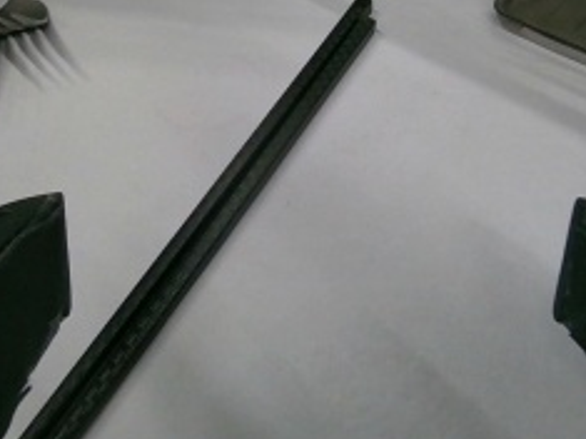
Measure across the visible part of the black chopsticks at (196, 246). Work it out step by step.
Physical span ≈ 1.2 cm
Endpoints: (178, 233), (212, 258)
Apparent span = sqrt((212 - 178)^2 + (258 - 233)^2) = 42 px
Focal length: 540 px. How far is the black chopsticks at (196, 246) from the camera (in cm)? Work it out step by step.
Distance from the camera = focal length * physical span / apparent span = 540 * 1.2 / 42 = 15.4 cm
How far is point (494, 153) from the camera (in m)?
0.160
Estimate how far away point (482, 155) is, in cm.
16.0
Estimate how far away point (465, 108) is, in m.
0.173
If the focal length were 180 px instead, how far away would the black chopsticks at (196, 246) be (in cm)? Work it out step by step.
Distance from the camera = focal length * physical span / apparent span = 180 * 1.2 / 42 = 5.1 cm
